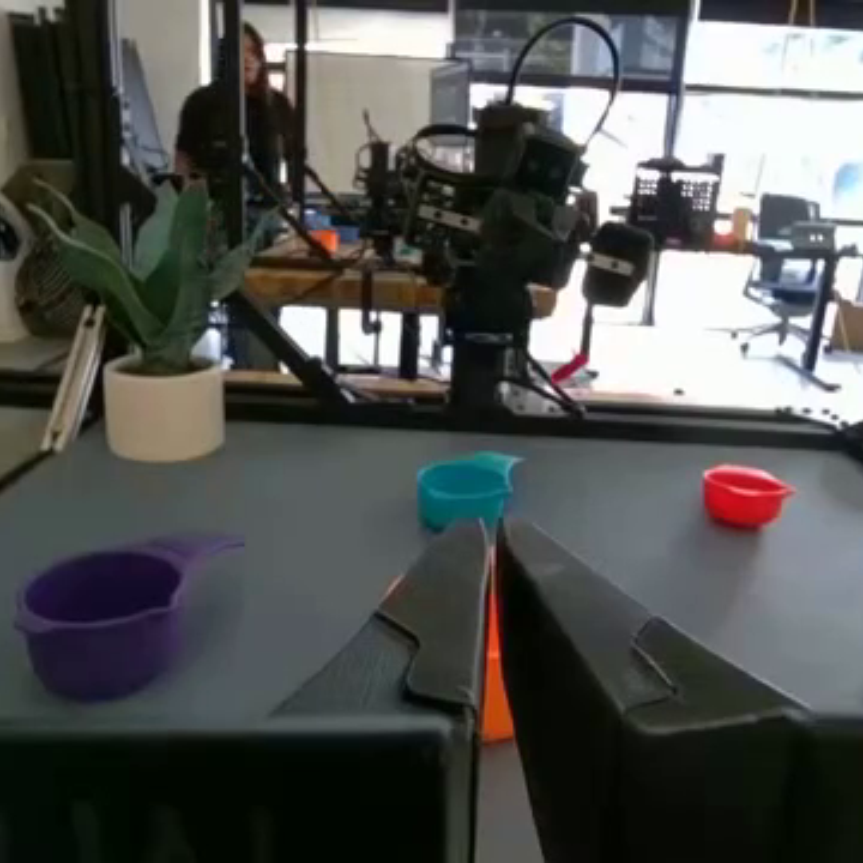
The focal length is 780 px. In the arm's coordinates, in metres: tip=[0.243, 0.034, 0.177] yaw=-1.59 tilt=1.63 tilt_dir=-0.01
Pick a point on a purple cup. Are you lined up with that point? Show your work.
Purple cup: pixel (109, 638)
Where the gripper would land if lowered vertically: below the image
Gap right in the image ≈ -0.150 m
Gap up in the image ≈ 0.202 m
Image right, in the arm's axes = (cos(yaw), sin(yaw)) = (cos(-1.59), sin(-1.59)) = (-0.019, -1.000)
Image up, in the arm's axes = (-sin(yaw), cos(yaw)) = (1.000, -0.019)
Move = gap right × image right + gap up × image up = -0.150 × (-0.019, -1.000) + 0.202 × (1.000, -0.019) = (0.205, 0.146) m
Target = tip + move = (0.243, 0.034) + (0.205, 0.146) = (0.448, 0.180) m
Distance to move = √(0.205² + 0.146²) = 0.252 m
Lined up (within 0.02 m)? 0.252 ≥ 0.02, so no
